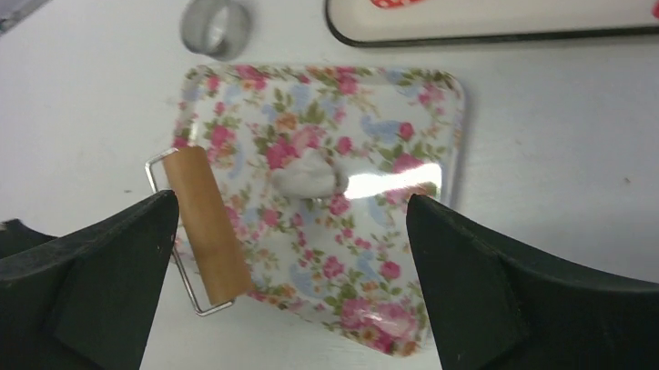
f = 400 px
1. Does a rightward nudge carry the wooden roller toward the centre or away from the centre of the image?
Toward the centre.
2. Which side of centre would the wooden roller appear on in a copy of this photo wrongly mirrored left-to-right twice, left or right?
Left.
